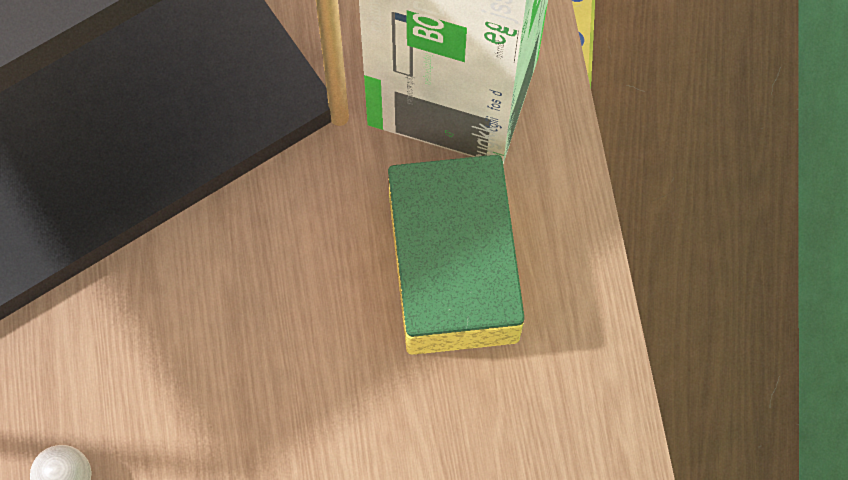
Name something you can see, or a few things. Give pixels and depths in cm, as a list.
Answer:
- sponge (455, 254): 75.0 cm

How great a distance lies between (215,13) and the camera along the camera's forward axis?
32.21 inches

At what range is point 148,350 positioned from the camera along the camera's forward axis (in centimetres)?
77.3

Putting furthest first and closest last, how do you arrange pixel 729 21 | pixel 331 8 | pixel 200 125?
pixel 729 21 > pixel 200 125 > pixel 331 8

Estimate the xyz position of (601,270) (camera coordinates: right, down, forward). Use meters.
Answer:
(0.090, 0.016, 0.789)

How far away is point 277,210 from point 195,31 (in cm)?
10.5

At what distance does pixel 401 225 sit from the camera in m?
0.755

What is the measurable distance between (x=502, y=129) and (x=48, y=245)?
0.766 feet

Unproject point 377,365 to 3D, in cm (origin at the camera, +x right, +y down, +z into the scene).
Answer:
(-2.3, 6.2, 77.1)

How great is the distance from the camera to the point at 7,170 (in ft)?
2.583

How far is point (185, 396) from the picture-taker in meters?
0.765

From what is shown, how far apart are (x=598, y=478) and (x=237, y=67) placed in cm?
28.0

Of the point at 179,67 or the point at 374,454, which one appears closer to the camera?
the point at 374,454

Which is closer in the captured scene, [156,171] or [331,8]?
[331,8]

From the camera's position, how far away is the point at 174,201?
0.782 m

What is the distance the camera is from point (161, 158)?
0.790m

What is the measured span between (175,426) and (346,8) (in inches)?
9.59

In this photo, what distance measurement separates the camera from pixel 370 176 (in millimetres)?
805
